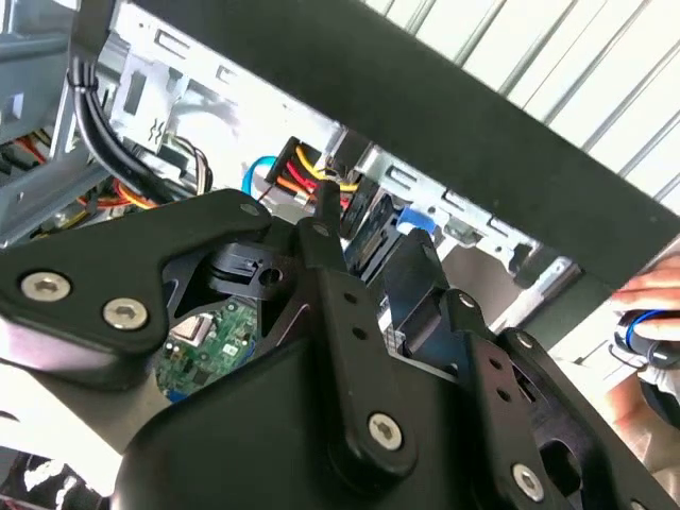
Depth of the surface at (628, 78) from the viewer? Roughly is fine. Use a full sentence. The photo places the surface at (628, 78) at a depth of 0.29 m.
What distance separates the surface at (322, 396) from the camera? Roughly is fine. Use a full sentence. Relative to the camera, the surface at (322, 396) sits at a depth of 0.07 m.
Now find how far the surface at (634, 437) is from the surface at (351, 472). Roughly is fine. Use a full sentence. Between the surface at (351, 472) and the surface at (634, 437), the distance is 0.54 m.
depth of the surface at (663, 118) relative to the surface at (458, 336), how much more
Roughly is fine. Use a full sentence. Depth-wise, the surface at (663, 118) exceeds the surface at (458, 336) by 0.20 m.
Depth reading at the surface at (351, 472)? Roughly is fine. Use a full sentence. The distance from the camera to the surface at (351, 472) comes out to 0.06 m.
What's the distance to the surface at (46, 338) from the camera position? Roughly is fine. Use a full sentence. The surface at (46, 338) sits 0.06 m from the camera.
